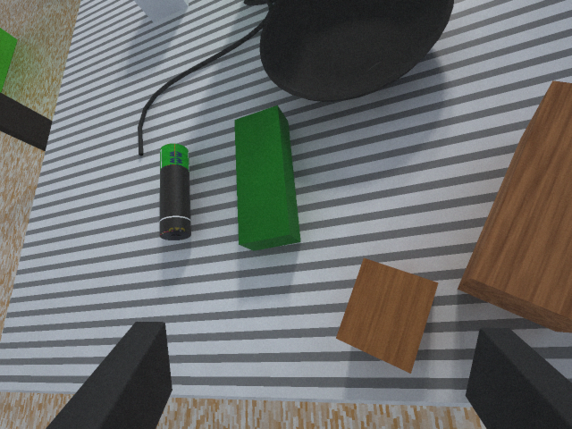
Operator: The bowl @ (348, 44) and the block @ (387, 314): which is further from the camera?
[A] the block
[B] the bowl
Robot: B
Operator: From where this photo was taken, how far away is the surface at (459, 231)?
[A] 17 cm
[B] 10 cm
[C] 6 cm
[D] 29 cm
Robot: A
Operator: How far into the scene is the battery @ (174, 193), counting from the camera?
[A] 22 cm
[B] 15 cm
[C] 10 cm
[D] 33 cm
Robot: A
